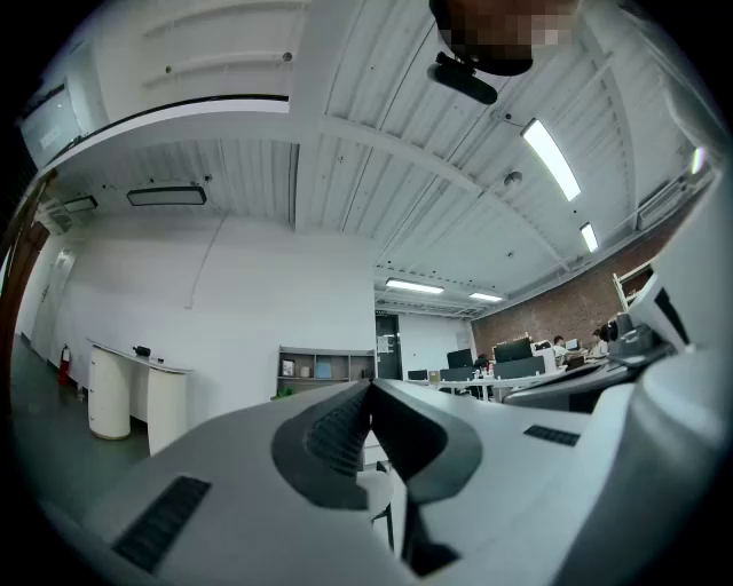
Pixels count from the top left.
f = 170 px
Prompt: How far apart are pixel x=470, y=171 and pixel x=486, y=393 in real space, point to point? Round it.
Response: About 313 cm apart.

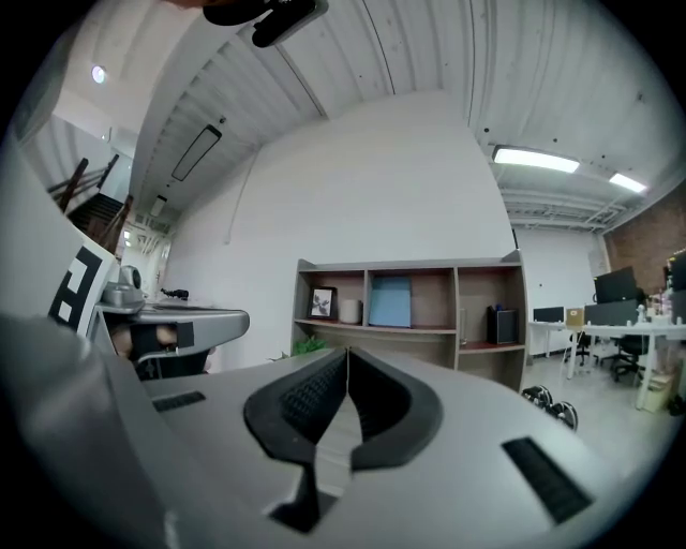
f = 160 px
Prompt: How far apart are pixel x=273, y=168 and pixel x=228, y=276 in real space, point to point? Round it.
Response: About 102 cm apart.

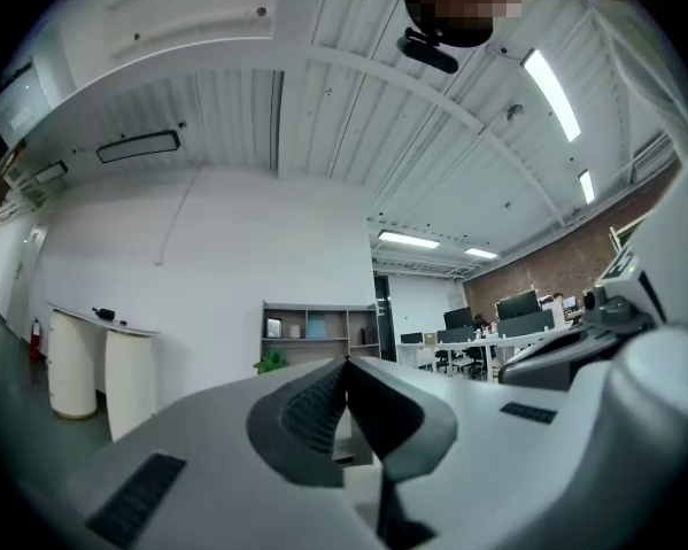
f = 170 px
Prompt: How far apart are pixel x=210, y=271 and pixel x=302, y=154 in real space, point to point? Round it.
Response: About 154 cm apart.

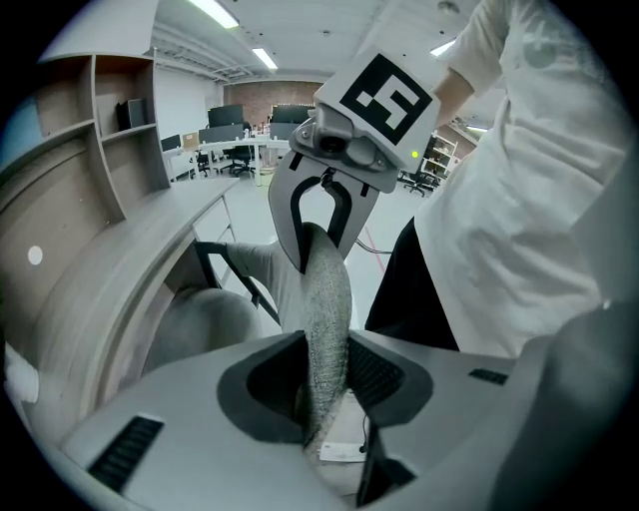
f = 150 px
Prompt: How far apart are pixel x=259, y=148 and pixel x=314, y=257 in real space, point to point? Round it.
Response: About 271 cm apart.

